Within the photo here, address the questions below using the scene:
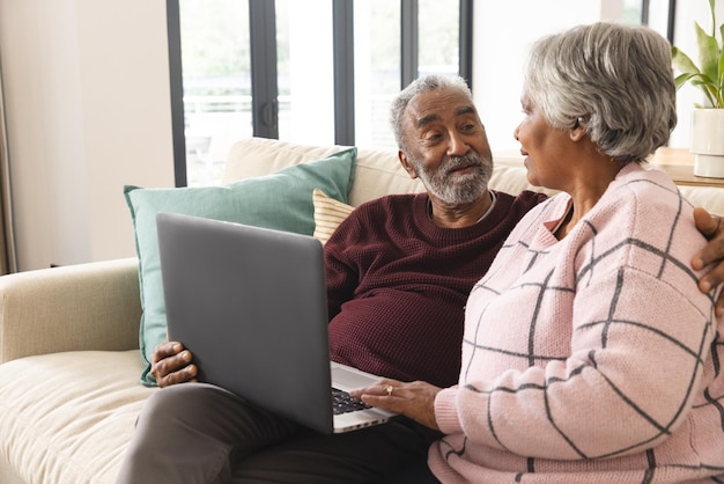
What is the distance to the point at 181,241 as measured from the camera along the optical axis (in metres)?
1.44

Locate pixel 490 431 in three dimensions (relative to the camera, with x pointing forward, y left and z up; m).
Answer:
(1.15, -0.17, -0.25)

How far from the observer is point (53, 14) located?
136 inches

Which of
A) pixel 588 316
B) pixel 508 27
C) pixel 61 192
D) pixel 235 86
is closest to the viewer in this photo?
pixel 588 316

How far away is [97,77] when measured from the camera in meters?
3.41

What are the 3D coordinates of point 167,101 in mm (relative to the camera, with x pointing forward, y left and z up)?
(3629, 804, 580)

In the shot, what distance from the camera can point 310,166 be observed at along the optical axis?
2.30m

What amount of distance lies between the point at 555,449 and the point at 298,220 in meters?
1.21

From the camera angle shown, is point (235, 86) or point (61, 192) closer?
point (61, 192)

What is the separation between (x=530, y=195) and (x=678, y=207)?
660 millimetres

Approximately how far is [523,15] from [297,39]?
141 centimetres

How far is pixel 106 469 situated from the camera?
1544mm

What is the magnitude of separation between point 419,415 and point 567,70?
0.54 m

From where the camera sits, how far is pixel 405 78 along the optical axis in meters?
5.27

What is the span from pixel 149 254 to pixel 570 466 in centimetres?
123

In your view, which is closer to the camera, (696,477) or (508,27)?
(696,477)

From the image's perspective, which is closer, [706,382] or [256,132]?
[706,382]

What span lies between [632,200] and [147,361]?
125cm

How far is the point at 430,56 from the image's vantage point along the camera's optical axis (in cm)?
538

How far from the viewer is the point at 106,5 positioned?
11.2 feet

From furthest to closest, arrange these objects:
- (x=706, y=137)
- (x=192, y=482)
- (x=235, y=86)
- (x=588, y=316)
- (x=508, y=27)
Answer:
(x=508, y=27) > (x=235, y=86) > (x=706, y=137) > (x=192, y=482) > (x=588, y=316)

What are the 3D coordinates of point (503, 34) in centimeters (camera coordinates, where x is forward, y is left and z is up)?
(529, -85, 125)

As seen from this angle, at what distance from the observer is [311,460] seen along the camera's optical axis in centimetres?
142
